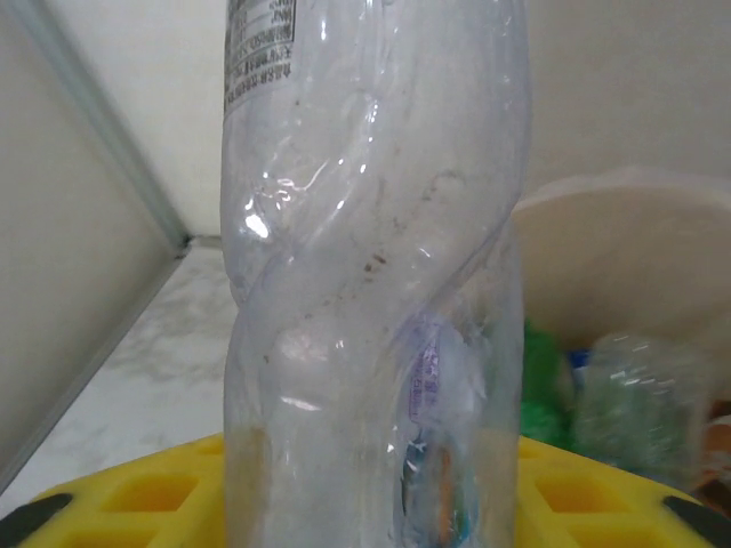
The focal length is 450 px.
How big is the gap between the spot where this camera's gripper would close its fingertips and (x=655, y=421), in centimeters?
21.6

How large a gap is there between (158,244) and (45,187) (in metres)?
0.227

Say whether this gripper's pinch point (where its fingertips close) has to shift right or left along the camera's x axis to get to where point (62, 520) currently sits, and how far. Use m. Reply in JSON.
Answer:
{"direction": "left", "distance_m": 0.040}

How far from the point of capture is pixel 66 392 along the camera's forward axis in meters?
0.648

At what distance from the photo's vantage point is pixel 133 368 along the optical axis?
646mm

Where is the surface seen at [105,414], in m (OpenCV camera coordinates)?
(-0.350, 0.185, 0.600)

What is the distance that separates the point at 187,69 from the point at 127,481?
61.5 centimetres

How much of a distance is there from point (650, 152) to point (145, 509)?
0.532 meters

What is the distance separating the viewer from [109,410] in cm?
60.5

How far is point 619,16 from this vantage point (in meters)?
0.379

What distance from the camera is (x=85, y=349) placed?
0.713 metres

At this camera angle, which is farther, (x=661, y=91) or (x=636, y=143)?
(x=636, y=143)

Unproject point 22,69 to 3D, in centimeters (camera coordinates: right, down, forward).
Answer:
(-44.8, -27.3, 58.2)

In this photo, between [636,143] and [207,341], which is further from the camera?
[207,341]

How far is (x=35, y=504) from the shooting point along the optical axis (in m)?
0.061

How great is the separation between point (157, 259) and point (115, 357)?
230mm

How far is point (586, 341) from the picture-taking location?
15.22 inches

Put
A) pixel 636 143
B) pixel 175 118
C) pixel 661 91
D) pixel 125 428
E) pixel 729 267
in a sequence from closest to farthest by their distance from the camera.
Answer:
1. pixel 729 267
2. pixel 661 91
3. pixel 636 143
4. pixel 125 428
5. pixel 175 118

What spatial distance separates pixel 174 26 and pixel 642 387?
23.49 inches

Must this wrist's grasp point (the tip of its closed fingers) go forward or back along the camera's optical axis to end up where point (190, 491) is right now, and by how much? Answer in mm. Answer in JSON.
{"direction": "back", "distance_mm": 26}

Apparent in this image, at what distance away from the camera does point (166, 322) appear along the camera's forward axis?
0.694 metres

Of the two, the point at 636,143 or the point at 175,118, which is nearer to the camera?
the point at 636,143

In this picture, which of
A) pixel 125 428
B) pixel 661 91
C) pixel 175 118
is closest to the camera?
pixel 661 91

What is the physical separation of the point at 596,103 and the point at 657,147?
0.081 metres

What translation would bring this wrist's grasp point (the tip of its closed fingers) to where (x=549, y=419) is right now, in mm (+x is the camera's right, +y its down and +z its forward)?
(115, 53, 186)

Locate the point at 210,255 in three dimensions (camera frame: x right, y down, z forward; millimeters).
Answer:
(-270, -40, 786)

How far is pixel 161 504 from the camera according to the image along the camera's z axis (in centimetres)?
7.1
